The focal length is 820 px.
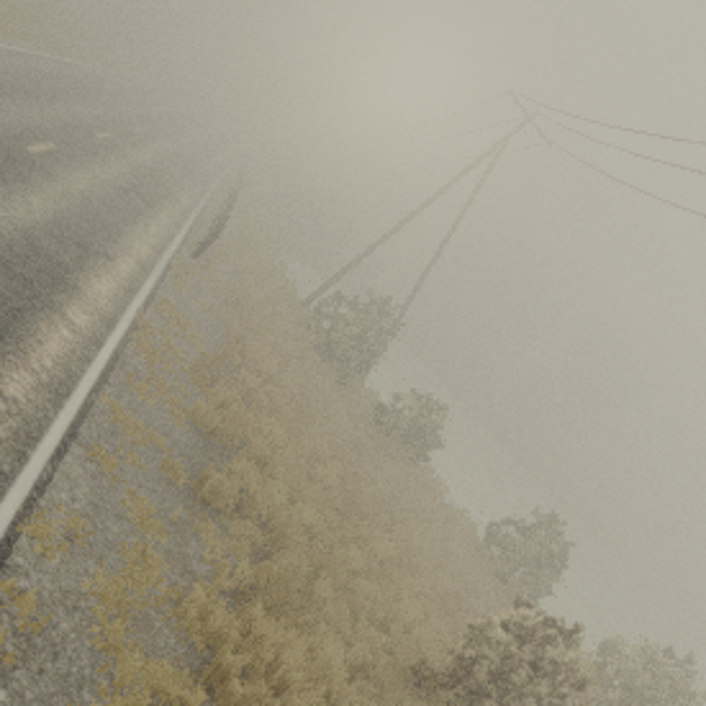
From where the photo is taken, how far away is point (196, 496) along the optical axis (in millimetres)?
13024

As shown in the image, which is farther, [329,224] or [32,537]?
[329,224]

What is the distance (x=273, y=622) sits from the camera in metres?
10.5

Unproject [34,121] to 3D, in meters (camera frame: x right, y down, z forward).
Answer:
(-7.37, -5.68, 21.04)

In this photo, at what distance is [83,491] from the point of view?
1072 cm

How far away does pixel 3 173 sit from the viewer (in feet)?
53.2

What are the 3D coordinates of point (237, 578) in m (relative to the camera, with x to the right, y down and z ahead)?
(-1.34, 2.83, 11.92)

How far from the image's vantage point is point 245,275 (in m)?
28.6

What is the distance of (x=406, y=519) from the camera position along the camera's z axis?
760 inches

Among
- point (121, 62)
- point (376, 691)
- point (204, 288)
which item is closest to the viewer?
point (376, 691)

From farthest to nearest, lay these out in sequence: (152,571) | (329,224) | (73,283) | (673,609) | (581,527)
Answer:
(673,609) > (581,527) > (329,224) > (73,283) > (152,571)

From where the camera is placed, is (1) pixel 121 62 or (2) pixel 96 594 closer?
(2) pixel 96 594

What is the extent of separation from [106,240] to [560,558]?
1453 cm

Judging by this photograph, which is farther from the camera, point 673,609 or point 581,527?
point 673,609

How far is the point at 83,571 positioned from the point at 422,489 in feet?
48.8

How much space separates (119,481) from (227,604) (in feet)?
6.73

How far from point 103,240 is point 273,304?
30.7ft

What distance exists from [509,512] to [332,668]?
30.8m
